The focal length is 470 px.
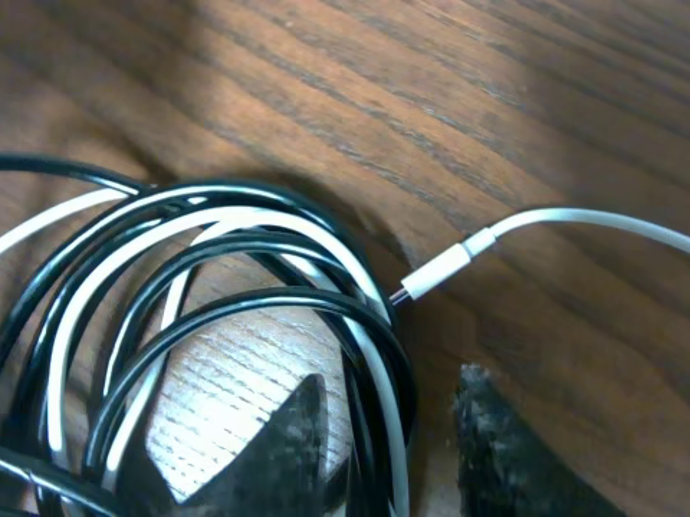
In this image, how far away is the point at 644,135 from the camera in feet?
0.362

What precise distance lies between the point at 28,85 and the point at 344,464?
136 mm

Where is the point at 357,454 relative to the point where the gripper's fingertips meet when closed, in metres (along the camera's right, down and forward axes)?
(-0.005, 0.010, 0.010)

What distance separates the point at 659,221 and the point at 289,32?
108 mm

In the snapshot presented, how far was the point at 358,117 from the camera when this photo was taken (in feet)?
0.402

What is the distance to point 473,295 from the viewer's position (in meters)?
0.113

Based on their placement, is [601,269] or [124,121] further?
[124,121]

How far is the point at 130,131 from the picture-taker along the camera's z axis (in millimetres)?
132

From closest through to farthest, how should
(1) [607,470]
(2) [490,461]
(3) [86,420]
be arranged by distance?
1. (2) [490,461]
2. (1) [607,470]
3. (3) [86,420]

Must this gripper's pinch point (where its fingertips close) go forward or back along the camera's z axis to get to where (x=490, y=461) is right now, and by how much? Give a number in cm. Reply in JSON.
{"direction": "back", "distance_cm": 2.8}

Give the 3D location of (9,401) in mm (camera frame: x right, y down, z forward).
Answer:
(-86, 37, 128)

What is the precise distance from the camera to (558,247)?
11.1cm

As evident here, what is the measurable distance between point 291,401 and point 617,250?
0.276 ft

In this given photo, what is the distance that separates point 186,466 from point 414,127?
4.08 inches

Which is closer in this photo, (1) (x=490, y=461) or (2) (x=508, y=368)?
(1) (x=490, y=461)

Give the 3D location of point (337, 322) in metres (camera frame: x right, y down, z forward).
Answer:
(-0.001, 0.014, 0.106)

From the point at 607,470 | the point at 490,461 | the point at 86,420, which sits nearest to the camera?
the point at 490,461

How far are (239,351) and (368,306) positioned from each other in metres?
0.039

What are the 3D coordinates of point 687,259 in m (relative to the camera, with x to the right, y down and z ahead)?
(0.083, 0.000, 0.106)

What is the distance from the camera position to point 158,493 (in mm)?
120

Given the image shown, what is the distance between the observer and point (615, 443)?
0.341 ft

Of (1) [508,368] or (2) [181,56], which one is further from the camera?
(2) [181,56]

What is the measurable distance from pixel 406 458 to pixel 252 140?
0.088 meters

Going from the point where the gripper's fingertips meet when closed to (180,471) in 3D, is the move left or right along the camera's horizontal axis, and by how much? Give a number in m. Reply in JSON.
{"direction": "left", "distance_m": 0.049}

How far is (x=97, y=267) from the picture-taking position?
0.116 metres

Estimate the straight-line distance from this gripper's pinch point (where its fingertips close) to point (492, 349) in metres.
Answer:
0.035

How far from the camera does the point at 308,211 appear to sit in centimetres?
11.0
